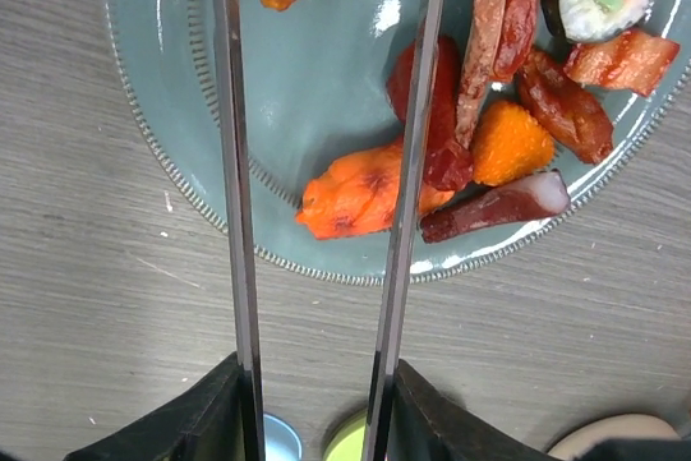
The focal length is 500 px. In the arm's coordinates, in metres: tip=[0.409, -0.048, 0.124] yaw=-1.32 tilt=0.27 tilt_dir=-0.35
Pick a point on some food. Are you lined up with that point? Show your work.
Food: at (360, 203)
Spot straight below the gripper: (285, 220)
Gap right in the picture ≈ 0.030 m
Gap up in the picture ≈ 0.012 m
Picture right, in the arm's axes = (cos(yaw), sin(yaw)) = (cos(-1.32), sin(-1.32)) = (0.248, -0.969)
Picture up, in the arm's axes = (-sin(yaw), cos(yaw)) = (0.969, 0.248)
Move = gap right × picture right + gap up × picture up = 0.030 × (0.248, -0.969) + 0.012 × (0.969, 0.248) = (0.019, -0.026) m
Goal = tip + move = (0.409, -0.048) + (0.019, -0.026) = (0.428, -0.074) m
Distance to move = √(0.019² + (-0.026)²) = 0.032 m
Lined up (within 0.02 m)? 0.032 ≥ 0.02, so no
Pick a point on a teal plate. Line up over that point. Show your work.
Teal plate: at (298, 101)
Spot straight below the gripper: (285, 220)
Gap right in the picture ≈ 0.006 m
Gap up in the picture ≈ 0.049 m
Picture right, in the arm's axes = (cos(yaw), sin(yaw)) = (cos(-1.32), sin(-1.32)) = (0.248, -0.969)
Picture up, in the arm's axes = (-sin(yaw), cos(yaw)) = (0.969, 0.248)
Move = gap right × picture right + gap up × picture up = 0.006 × (0.248, -0.969) + 0.049 × (0.969, 0.248) = (0.049, 0.006) m
Goal = tip + move = (0.409, -0.048) + (0.049, 0.006) = (0.458, -0.042) m
Distance to move = √(0.049² + 0.006²) = 0.049 m
Lined up before moving (within 0.02 m)? 0.049 ≥ 0.02, so no
